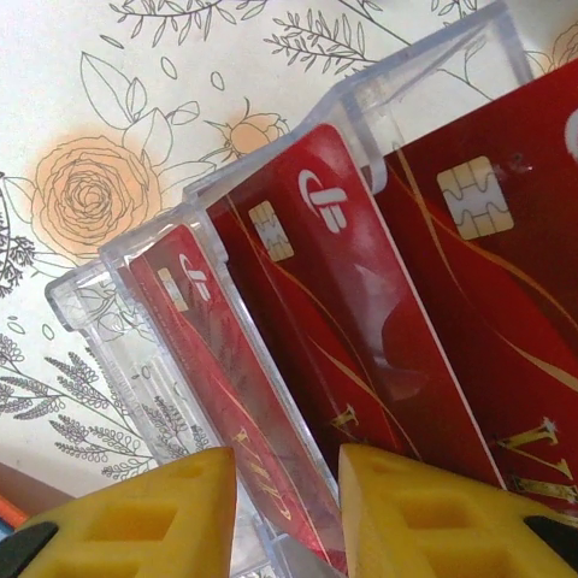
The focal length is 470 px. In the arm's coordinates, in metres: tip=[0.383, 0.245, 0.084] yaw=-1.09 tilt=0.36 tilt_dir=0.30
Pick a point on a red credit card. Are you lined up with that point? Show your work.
Red credit card: at (523, 211)
Spot straight below the gripper: (286, 460)
Error right in the picture ~ 0.027 m
Error up in the picture ~ 0.048 m
Picture right, in the arm's axes = (cos(yaw), sin(yaw)) = (cos(-1.09), sin(-1.09)) = (0.462, -0.887)
Picture up, in the arm's axes = (-sin(yaw), cos(yaw)) = (0.887, 0.462)
Move = error right * picture right + error up * picture up = 0.027 * (0.462, -0.887) + 0.048 * (0.887, 0.462) = (0.055, -0.002) m
Target = tip + move = (0.383, 0.245) + (0.055, -0.002) = (0.438, 0.243) m
Distance to move = sqrt(0.055**2 + (-0.002)**2) = 0.055 m
Lined up (within 0.02 m)? 0.055 >= 0.02, so no
